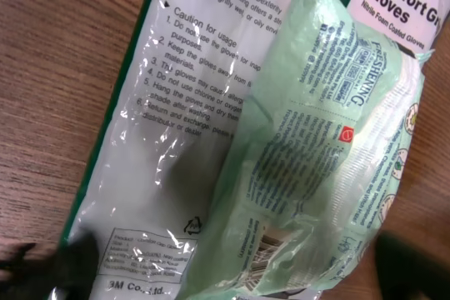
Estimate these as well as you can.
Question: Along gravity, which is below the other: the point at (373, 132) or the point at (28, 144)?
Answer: the point at (28, 144)

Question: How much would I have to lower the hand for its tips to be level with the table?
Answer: 0.034 m

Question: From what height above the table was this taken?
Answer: 0.112 m

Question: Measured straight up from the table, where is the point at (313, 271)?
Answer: 0.039 m

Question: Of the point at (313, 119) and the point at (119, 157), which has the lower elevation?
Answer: the point at (119, 157)

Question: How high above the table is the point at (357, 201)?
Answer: 0.040 m

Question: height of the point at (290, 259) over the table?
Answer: 0.037 m

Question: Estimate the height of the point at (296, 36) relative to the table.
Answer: 0.037 m

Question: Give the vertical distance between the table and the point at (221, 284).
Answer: 0.038 m

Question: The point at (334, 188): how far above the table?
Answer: 0.039 m

